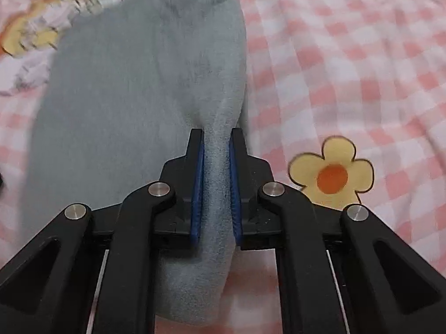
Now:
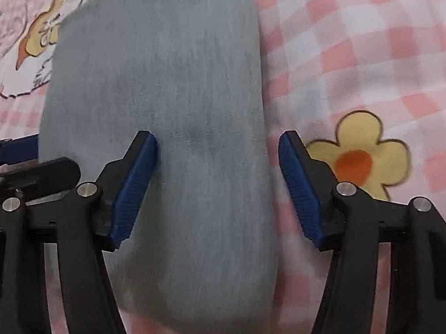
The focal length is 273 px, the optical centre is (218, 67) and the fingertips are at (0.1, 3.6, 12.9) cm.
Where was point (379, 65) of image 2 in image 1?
[351, 105]
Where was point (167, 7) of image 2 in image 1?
[168, 28]
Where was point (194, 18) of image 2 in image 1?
[193, 41]
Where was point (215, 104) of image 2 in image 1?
[210, 121]
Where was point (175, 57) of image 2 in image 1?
[174, 77]
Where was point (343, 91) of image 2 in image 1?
[325, 122]
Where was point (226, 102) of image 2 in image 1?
[221, 119]
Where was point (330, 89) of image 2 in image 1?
[315, 119]
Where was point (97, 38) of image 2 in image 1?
[96, 50]
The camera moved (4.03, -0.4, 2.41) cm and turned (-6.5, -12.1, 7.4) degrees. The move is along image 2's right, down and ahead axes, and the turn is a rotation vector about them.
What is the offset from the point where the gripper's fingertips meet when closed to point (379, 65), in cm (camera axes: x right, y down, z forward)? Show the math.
In image 1: (351, 105)
Lens distortion: large, but it mostly cancels out here
Without the rotation = (351, 105) rotated by (6.5, 12.1, -7.4) degrees = (433, 53)
Parallax in x = 433 − 379 = 54 px
Pixels from centre = 433 − 218 = 215 px
Depth = (focal length × move right − pixels from centre × move ahead) / parallax = (273 × 4.03 − 215 × 2.41) / 54 = (1100.19 − 518.15) / 54 = 582.04 / 54 = 10.8 cm
Right of the camera ≈ 7.2 cm
Down from the camera ≈ -0.1 cm
From the fingertips = (right, down, depth) − fingertips = (7.2, -0.1, 10.8) − (0.1, 3.6, 12.9) = (7.1, -3.7, -2.1) cm
If I closed now, would that point be between the fingertips? no
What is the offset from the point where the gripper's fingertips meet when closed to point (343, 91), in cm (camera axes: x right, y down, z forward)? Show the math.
In image 1: (325, 122)
Lens distortion: large, but it mostly cancels out here
Without the rotation = (325, 122) rotated by (6.5, 12.1, -7.4) degrees = (401, 75)
Parallax in x = 401 − 343 = 58 px
Pixels from centre = 401 − 218 = 183 px
Depth = (focal length × move right − pixels from centre × move ahead) / parallax = (273 × 4.03 − 183 × 2.41) / 58 = (1100.19 − 441.03) / 58 = 659.16 / 58 = 11.4 cm
Right of the camera ≈ 5.7 cm
Down from the camera ≈ 1.1 cm
From the fingertips = (right, down, depth) − fingertips = (5.7, 1.1, 11.4) − (0.1, 3.6, 12.9) = (5.6, -2.5, -1.5) cm
If I closed now, would that point be between the fingertips? no
